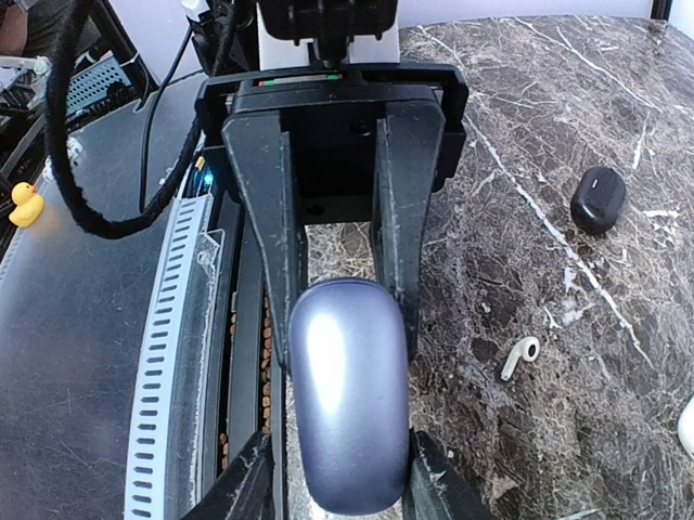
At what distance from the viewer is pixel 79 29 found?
6.2 cm

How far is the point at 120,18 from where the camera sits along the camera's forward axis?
0.46 meters

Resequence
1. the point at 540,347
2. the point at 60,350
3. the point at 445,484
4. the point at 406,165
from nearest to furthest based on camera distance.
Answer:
1. the point at 445,484
2. the point at 406,165
3. the point at 540,347
4. the point at 60,350

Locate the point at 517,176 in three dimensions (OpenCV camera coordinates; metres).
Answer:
(0.152, -0.071, 0.281)

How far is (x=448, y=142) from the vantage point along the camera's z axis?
0.14 meters

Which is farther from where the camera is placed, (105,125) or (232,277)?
(105,125)

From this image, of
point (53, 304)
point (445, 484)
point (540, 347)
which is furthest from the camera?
point (53, 304)

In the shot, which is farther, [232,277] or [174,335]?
[232,277]

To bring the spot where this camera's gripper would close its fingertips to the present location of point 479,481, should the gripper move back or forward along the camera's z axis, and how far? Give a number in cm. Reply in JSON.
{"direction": "forward", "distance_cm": 7.8}

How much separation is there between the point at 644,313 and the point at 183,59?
0.72 meters

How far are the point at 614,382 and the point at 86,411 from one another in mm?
393

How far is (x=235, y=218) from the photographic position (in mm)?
326

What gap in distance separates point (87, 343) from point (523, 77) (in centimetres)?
53.8

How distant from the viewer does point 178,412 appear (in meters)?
0.23

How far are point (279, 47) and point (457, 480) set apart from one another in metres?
0.14

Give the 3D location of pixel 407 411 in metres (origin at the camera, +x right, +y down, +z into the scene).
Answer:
(0.016, 0.035, 0.080)

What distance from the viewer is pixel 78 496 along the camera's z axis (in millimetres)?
205

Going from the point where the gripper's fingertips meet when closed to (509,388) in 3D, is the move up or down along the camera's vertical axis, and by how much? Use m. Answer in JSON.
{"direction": "down", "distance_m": 0.024}

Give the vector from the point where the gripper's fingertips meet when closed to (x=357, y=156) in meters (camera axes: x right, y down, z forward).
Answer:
(0.007, -0.090, 0.037)

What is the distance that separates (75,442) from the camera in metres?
0.23

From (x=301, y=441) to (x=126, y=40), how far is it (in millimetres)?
684

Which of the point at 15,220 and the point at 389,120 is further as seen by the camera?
the point at 15,220

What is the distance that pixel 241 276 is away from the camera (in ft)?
0.95

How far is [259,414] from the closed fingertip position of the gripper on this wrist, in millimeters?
150

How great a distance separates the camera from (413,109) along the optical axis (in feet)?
0.35

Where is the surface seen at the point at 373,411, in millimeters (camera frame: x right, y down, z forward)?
(8, 32, 76)

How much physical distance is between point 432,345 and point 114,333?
26.5cm
